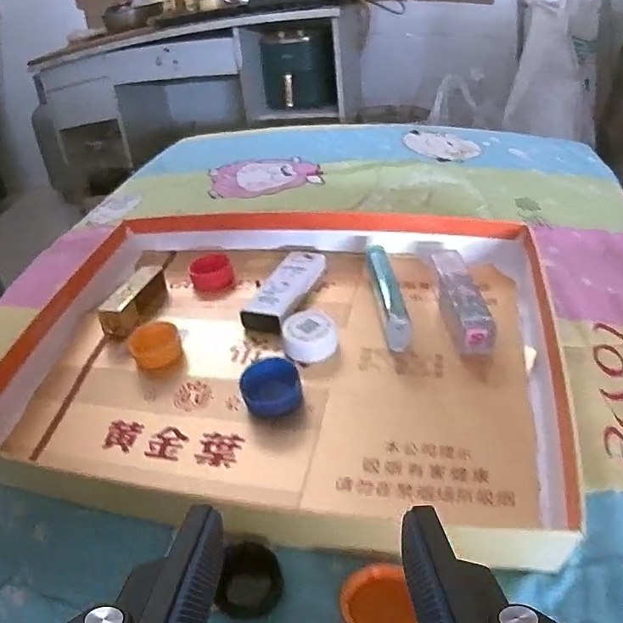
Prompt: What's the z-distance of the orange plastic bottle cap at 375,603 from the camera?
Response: About 18.0 cm

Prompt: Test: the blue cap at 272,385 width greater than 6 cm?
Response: No

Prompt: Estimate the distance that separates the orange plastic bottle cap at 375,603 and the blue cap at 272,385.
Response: About 12.4 cm

